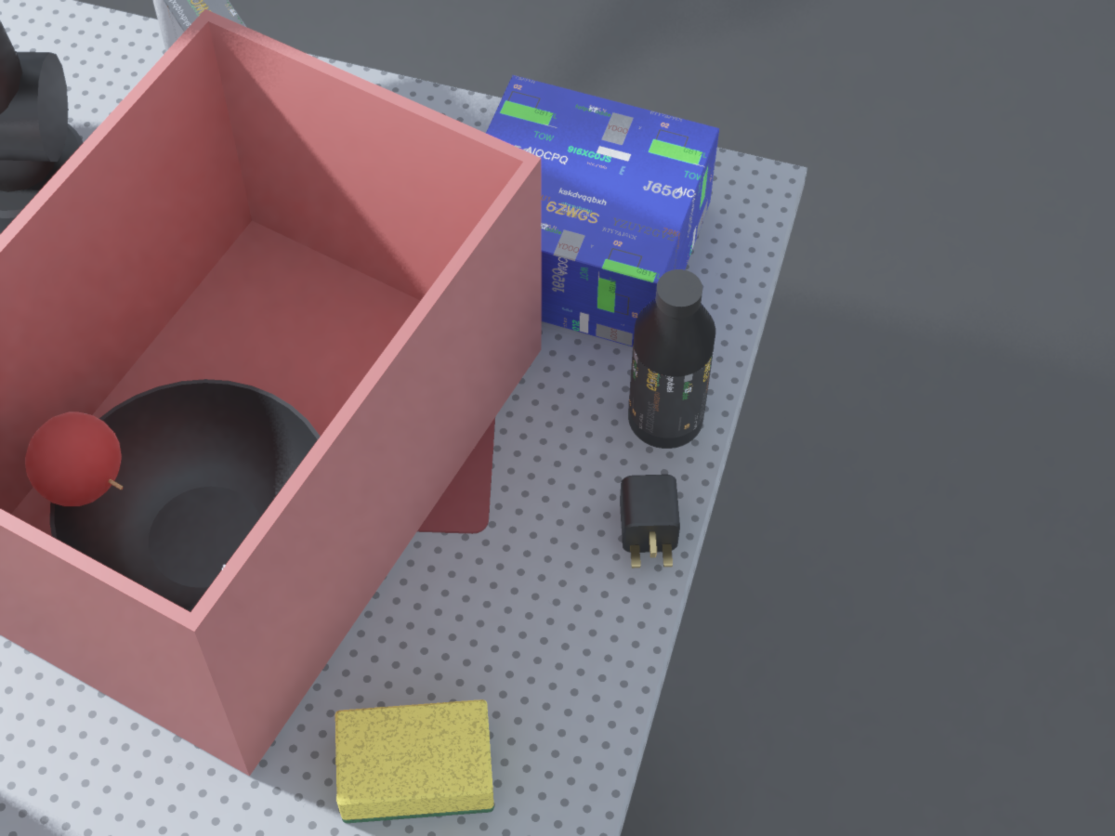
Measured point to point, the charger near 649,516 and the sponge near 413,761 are 0.23 m apart.
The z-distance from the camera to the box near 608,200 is 1.32 m.
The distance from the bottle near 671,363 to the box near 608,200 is 0.16 m.
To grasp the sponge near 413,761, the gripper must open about 0.10 m.
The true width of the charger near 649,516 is 0.04 m.
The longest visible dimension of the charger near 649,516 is 0.06 m.
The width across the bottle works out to 0.05 m.
